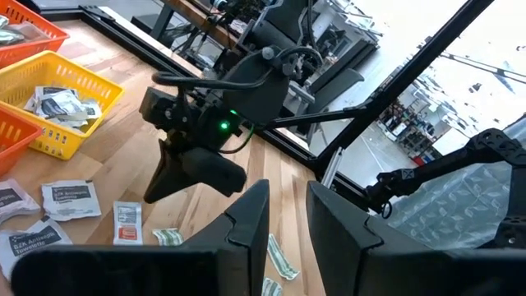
**Question:** Is the green-striped packet at x=168, y=237 higher or lower than the gripper's aim point in the wrist camera, and by what distance?
**Answer:** down: 16.7 cm

**Question:** In the left-right direction, how far is the orange basket at x=15, y=53 from the fingers?
**Answer:** left: 34.3 cm

**Question:** how much further forward from fingertips to the green-striped packet at x=168, y=237
**Answer:** 18.7 cm

**Question:** How far in the gripper's pointing direction does the red-orange basket at x=20, y=131 lie beyond the fingertips?
**Answer:** 17.3 cm

**Question:** After a 20 cm push forward along its pointing axis, is the end effector still shy of the orange basket at x=15, y=53?
**Answer:** yep

**Question:** Sideways distance, fingertips to the red-orange basket at x=20, y=131?
**Answer:** left: 27.1 cm

